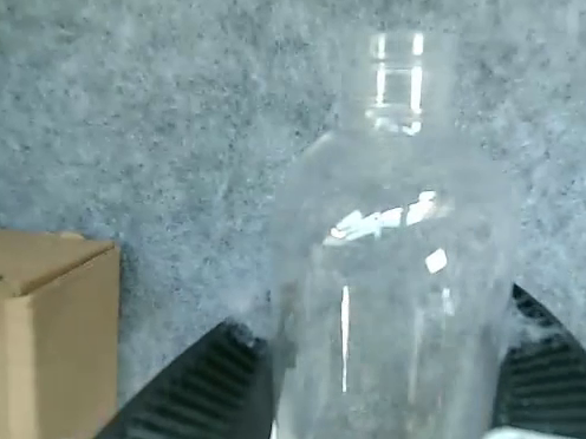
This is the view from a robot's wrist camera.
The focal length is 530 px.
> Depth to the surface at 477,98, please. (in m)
Around 0.125 m.
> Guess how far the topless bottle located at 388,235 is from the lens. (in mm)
Around 126 mm.
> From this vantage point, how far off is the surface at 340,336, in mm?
Around 128 mm.
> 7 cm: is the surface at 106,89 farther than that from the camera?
Yes.
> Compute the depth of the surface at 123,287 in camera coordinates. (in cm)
Around 14.8 cm.
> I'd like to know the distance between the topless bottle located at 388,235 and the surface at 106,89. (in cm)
Around 7.9 cm.
